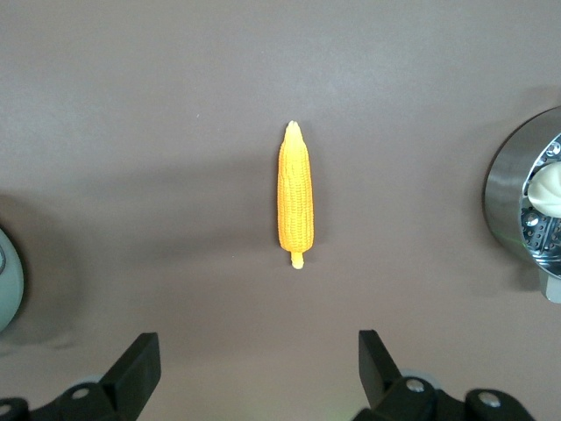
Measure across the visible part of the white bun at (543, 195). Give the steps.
True size: about 6.8 cm
Edge pixels: (543, 167), (543, 214)
Apparent size = 214 - 167 = 47 px
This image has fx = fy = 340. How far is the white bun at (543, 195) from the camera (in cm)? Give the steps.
Distance from the camera = focal length * true size / apparent size = 340 * 6.8 / 47 = 49.2 cm
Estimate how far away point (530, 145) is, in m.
0.433
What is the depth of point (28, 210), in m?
0.506
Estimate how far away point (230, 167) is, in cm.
49.1
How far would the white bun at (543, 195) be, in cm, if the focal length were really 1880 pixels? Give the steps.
Distance from the camera = focal length * true size / apparent size = 1880 * 6.8 / 47 = 272.0 cm
